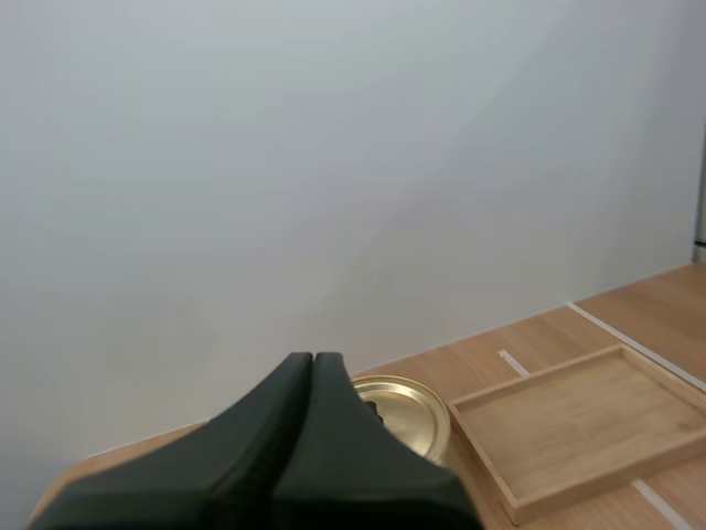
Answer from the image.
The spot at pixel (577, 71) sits 59.3 cm from the camera.
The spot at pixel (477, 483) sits 45.6 cm from the camera.
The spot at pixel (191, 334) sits 58.8 cm from the camera.
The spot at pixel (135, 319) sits 56.2 cm from the camera.
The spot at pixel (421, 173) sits 58.7 cm from the camera.
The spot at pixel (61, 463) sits 60.5 cm from the camera.
